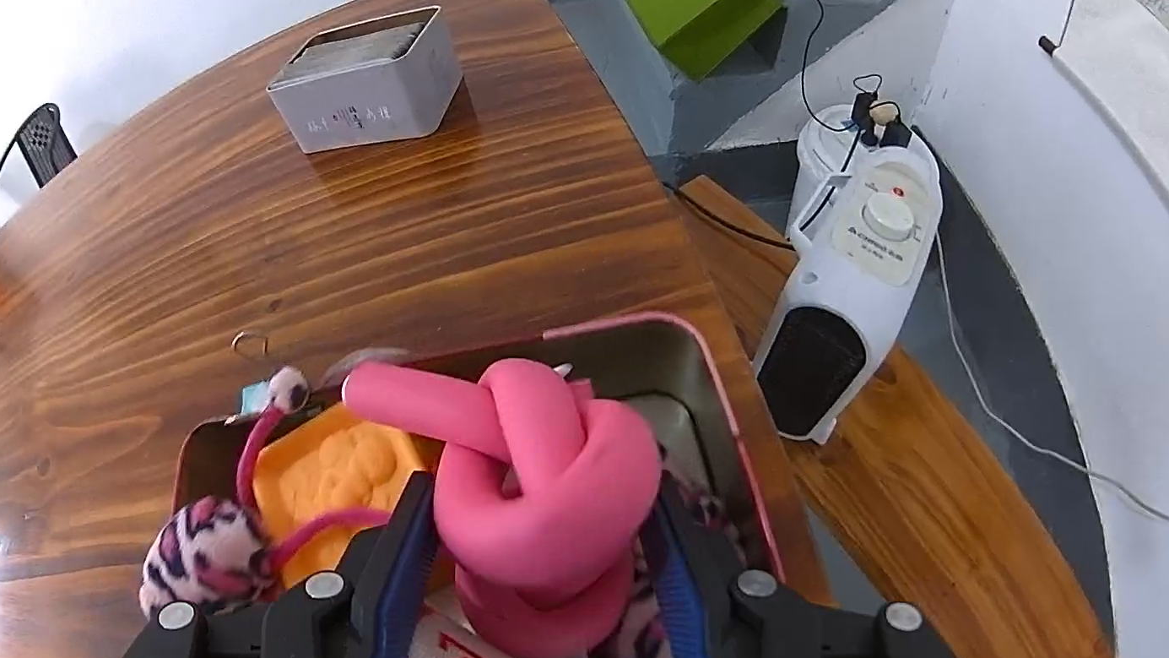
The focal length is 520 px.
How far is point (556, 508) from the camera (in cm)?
8.4
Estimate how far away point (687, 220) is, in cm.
62.3
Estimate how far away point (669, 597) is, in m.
0.085
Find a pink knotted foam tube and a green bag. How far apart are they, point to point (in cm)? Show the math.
Pink knotted foam tube: pixel (541, 557), depth ≈ 8.1 cm
Green bag: pixel (700, 3), depth ≈ 74.8 cm
Difference in the image plane ≈ 72.7 cm
Depth difference = 74.8 - 8.1 = 66.7 cm
Distance = sqrt(difference in the image plane^2 + depth difference^2) = sqrt(72.7^2 + 66.7^2) = 98.7 cm
